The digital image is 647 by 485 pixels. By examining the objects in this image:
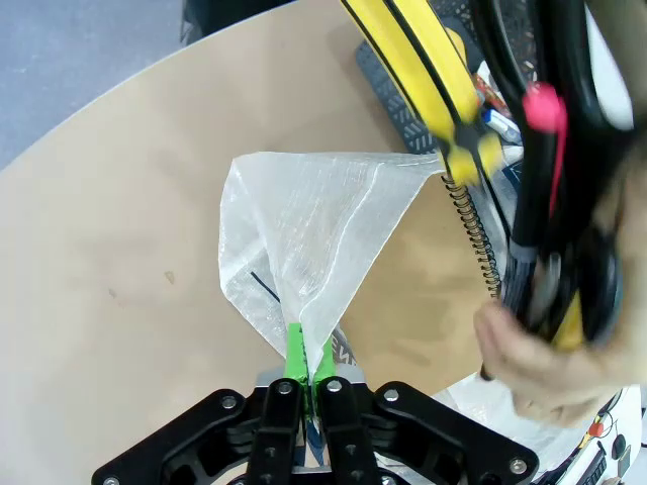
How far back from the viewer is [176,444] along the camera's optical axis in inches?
3.20

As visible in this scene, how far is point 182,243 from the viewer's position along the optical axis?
0.328 metres

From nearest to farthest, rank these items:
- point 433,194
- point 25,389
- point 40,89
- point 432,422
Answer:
point 432,422, point 25,389, point 433,194, point 40,89

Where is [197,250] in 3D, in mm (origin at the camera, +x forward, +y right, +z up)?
(332, -118, -2)

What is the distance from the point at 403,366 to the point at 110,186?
369 millimetres

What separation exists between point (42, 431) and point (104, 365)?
123mm

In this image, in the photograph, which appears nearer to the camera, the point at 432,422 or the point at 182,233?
the point at 432,422

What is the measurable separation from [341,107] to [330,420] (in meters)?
0.351

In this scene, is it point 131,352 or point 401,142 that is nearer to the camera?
point 131,352

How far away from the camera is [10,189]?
0.869ft

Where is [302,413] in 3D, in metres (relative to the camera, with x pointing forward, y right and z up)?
(0.100, -0.006, -0.049)

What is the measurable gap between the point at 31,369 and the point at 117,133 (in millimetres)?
254

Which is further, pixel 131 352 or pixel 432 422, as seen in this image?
pixel 131 352

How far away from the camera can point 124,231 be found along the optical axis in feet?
1.013

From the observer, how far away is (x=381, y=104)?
1.299 feet

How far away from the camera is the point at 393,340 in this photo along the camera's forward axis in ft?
1.316

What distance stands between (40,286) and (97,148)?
0.478 ft

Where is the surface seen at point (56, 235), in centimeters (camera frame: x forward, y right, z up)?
(28.5, -25.5, 1.1)

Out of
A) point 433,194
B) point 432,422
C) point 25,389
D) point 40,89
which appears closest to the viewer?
point 432,422

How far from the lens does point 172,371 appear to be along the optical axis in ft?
1.060

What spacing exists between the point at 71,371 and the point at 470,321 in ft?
1.526

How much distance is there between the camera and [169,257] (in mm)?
324

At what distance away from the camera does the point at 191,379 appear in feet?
1.080
